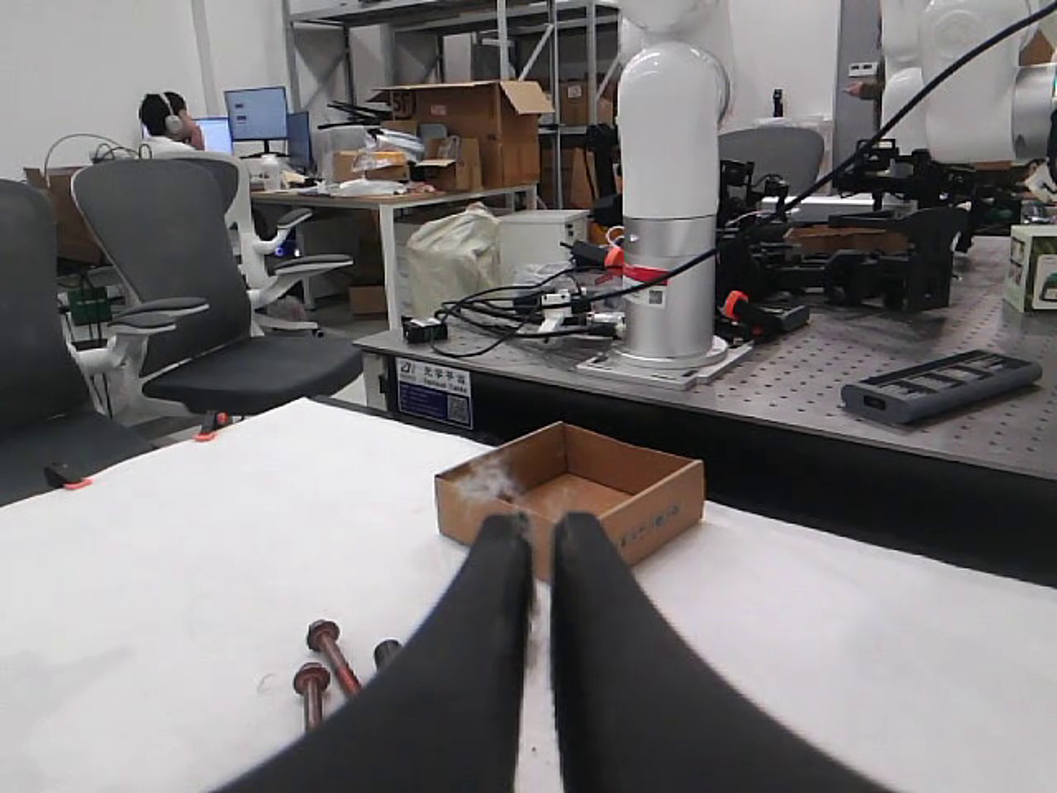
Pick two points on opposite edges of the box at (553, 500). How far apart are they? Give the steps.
Real span ≈ 21.1 cm
Edges: (440, 521), (703, 474)
Span in the image = √((703 - 440)² + (521 - 474)²) = 267 px
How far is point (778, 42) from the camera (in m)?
3.49
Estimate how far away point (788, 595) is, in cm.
54.2
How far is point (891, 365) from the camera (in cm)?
84.6
